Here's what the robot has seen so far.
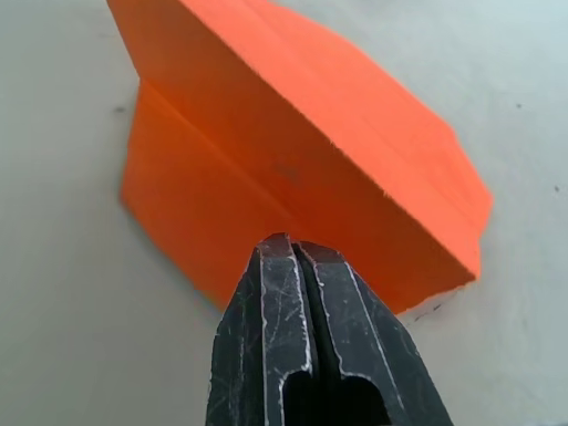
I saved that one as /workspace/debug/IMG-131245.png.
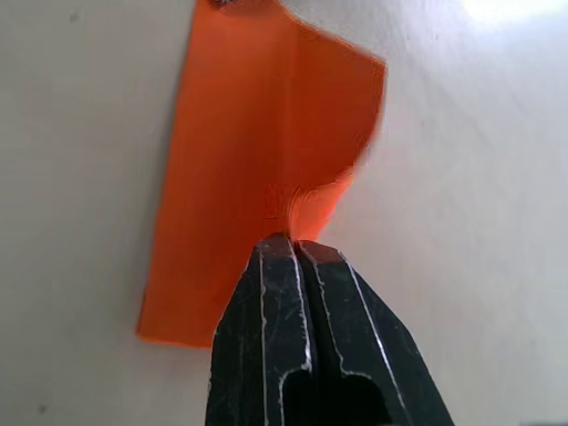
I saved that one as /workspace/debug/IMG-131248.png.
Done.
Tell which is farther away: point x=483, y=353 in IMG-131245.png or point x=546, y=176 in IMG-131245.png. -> Point x=546, y=176 in IMG-131245.png.
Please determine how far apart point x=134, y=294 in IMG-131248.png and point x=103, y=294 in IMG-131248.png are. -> 7 millimetres.
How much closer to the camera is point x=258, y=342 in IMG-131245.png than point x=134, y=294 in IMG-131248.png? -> 36 millimetres.
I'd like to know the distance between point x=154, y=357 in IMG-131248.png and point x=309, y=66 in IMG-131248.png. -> 104 millimetres.
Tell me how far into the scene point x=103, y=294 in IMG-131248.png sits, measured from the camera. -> 93 millimetres.
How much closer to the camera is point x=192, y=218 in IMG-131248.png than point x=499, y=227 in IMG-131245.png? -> 45 millimetres.
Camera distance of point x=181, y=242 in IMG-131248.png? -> 103 millimetres.
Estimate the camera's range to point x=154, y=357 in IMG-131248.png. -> 96 millimetres.
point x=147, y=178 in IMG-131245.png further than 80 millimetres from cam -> Yes.
